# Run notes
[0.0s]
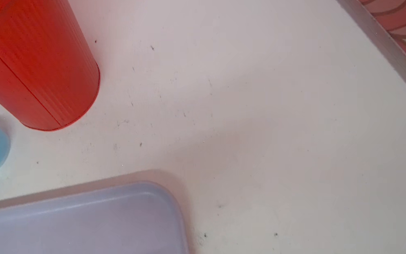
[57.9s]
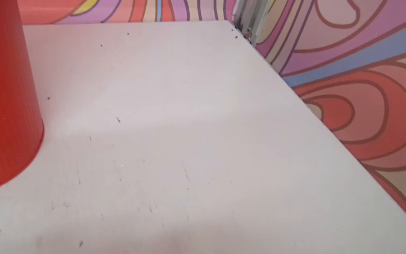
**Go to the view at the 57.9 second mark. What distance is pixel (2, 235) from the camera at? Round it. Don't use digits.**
Fifteen centimetres.

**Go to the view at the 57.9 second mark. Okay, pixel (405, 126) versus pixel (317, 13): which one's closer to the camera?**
Pixel (405, 126).

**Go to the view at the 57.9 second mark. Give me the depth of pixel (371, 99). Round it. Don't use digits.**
Thirty-four centimetres.

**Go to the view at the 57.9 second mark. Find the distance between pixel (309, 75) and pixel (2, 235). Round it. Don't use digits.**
Thirty-nine centimetres.

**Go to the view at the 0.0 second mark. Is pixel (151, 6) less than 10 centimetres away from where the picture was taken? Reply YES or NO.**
NO.

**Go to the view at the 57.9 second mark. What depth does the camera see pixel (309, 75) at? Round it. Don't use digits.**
Forty-one centimetres.

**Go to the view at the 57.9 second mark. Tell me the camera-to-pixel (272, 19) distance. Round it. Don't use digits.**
Forty-seven centimetres.

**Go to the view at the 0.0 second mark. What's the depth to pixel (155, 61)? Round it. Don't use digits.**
Thirty-two centimetres.

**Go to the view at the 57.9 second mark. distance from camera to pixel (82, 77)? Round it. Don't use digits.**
Twenty-eight centimetres.

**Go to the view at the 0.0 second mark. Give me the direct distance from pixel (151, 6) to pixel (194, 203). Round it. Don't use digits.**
Twenty-four centimetres.

